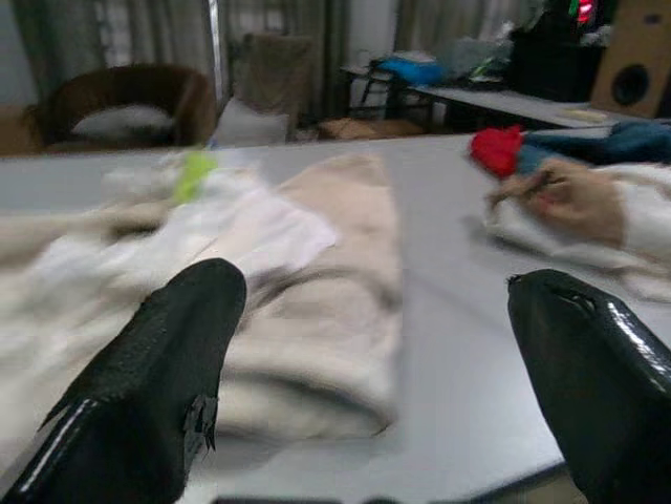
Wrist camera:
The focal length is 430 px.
In terms of distance to the camera, which is greater: the spot at (654,249) or the spot at (63,330)?
The spot at (654,249)

What is the depth value of the spot at (320,483)?
Approx. 0.203 m

Which sits in front relative to the camera, the spot at (592,468) or the spot at (348,318)?
The spot at (592,468)

Which is farther from the spot the photo was taken from, the spot at (23,258) or the spot at (239,413)?
The spot at (23,258)

